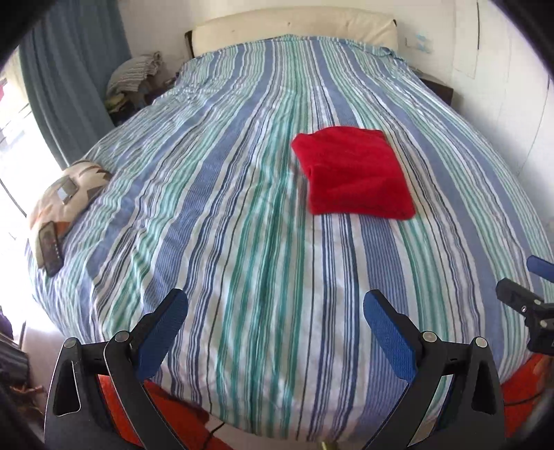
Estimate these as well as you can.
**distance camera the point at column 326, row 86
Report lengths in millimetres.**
781 millimetres

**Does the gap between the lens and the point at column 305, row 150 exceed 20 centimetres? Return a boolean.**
true

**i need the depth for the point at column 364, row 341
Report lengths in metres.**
0.211 metres

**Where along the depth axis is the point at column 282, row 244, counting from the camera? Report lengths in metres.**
0.313 metres

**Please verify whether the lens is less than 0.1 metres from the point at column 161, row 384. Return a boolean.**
false

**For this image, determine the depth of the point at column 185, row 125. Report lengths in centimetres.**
64.3 centimetres

